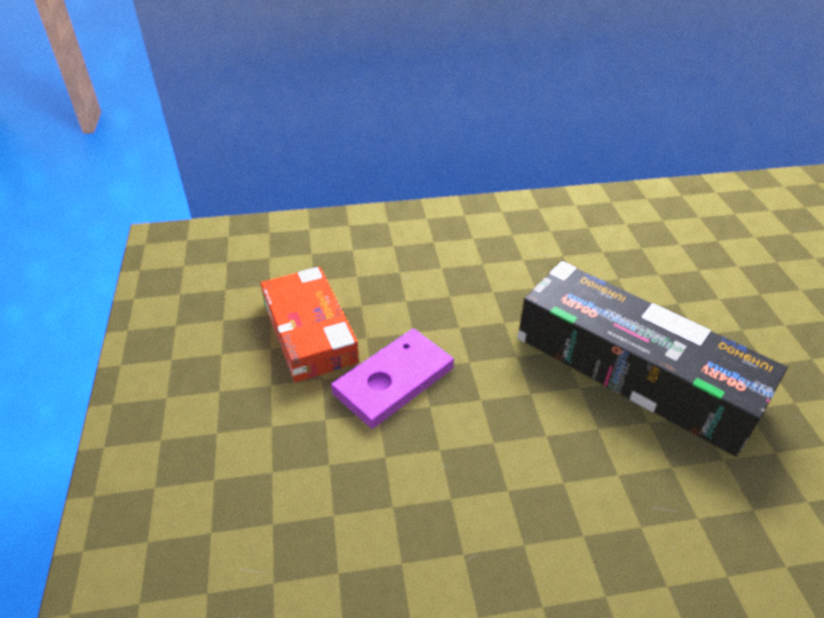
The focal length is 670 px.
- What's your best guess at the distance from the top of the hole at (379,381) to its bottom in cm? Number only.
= 0.6
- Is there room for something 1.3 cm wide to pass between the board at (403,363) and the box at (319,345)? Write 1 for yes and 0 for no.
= 0
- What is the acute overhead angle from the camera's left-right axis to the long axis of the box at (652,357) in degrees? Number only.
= 39
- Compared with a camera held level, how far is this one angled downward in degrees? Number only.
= 44
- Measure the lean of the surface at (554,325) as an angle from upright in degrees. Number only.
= 0
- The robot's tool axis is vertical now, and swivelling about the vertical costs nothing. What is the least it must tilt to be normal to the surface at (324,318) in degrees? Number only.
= 0
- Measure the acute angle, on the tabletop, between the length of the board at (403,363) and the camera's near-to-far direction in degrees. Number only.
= 46
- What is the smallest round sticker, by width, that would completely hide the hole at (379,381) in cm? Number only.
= 1.7
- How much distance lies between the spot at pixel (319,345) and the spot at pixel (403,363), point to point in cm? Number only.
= 6.0
